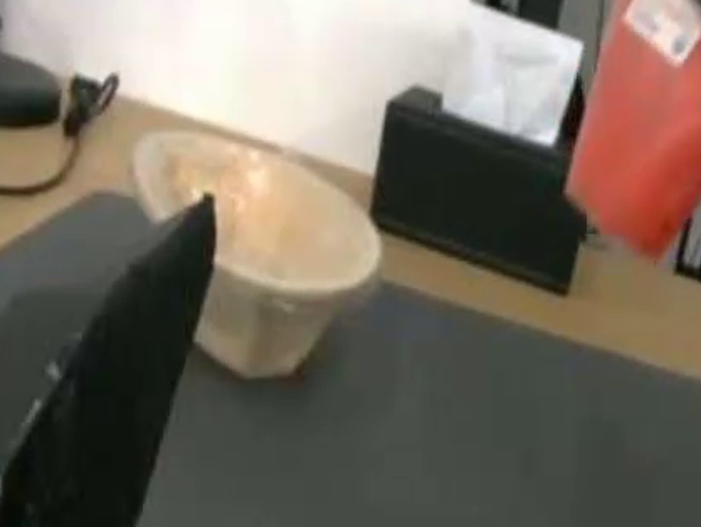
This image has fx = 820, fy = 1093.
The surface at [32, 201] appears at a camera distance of 25.7 inches.
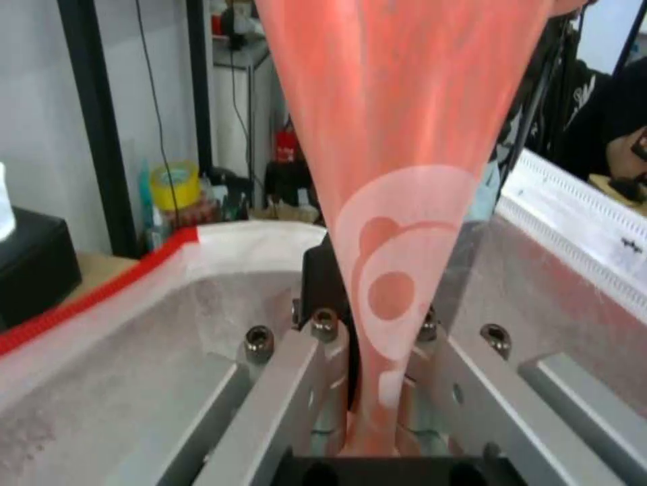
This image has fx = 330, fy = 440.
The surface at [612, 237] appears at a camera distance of 6.6 inches.
